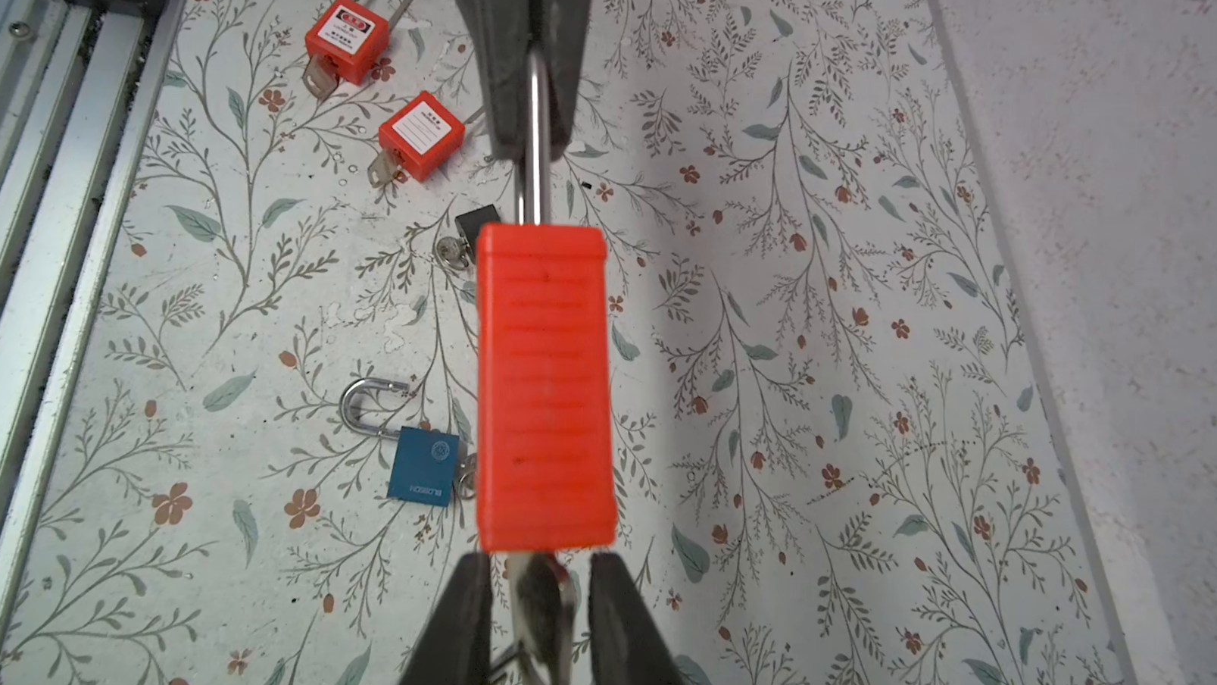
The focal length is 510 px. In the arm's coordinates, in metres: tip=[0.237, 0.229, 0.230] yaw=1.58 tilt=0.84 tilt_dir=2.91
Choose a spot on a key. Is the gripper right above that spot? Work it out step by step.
Key: at (544, 607)
Going straight down, the gripper lands at: (537, 581)
Error right in the picture ≈ -0.001 m
Error up in the picture ≈ -0.002 m
Picture right, in the arm's axes = (cos(yaw), sin(yaw)) = (cos(1.58), sin(1.58)) = (-0.009, 1.000)
Picture up, in the arm's axes = (-sin(yaw), cos(yaw)) = (-1.000, -0.009)
Move = error right × picture right + error up × picture up = -0.001 × (-0.009, 1.000) + (-0.002) × (-1.000, -0.009) = (0.002, -0.001) m
Target = tip + move = (0.237, 0.229) + (0.002, -0.001) = (0.239, 0.228) m
Distance to move = √(0.002² + (-0.001)²) = 0.002 m
Lined up (within 0.02 m)? 0.002 < 0.02, so yes
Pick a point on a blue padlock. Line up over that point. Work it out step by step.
Blue padlock: at (425, 465)
Going straight down, the gripper lands at: (537, 581)
Error right in the picture ≈ -0.012 m
Error up in the picture ≈ 0.024 m
Picture right, in the arm's axes = (cos(yaw), sin(yaw)) = (cos(1.58), sin(1.58)) = (-0.009, 1.000)
Picture up, in the arm's axes = (-sin(yaw), cos(yaw)) = (-1.000, -0.009)
Move = error right × picture right + error up × picture up = -0.012 × (-0.009, 1.000) + 0.024 × (-1.000, -0.009) = (-0.024, -0.012) m
Target = tip + move = (0.237, 0.229) + (-0.024, -0.012) = (0.213, 0.217) m
Distance to move = √((-0.024)² + (-0.012)²) = 0.027 m
Lined up already (within 0.02 m)? 0.027 ≥ 0.02, so no
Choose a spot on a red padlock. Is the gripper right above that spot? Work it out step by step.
Red padlock: at (544, 386)
Going straight down, the gripper lands at: (537, 581)
Error right in the picture ≈ -0.006 m
Error up in the picture ≈ 0.029 m
Picture right, in the arm's axes = (cos(yaw), sin(yaw)) = (cos(1.58), sin(1.58)) = (-0.009, 1.000)
Picture up, in the arm's axes = (-sin(yaw), cos(yaw)) = (-1.000, -0.009)
Move = error right × picture right + error up × picture up = -0.006 × (-0.009, 1.000) + 0.029 × (-1.000, -0.009) = (-0.029, -0.006) m
Target = tip + move = (0.237, 0.229) + (-0.029, -0.006) = (0.208, 0.223) m
Distance to move = √((-0.029)² + (-0.006)²) = 0.030 m
Lined up (within 0.02 m)? 0.030 ≥ 0.02, so no
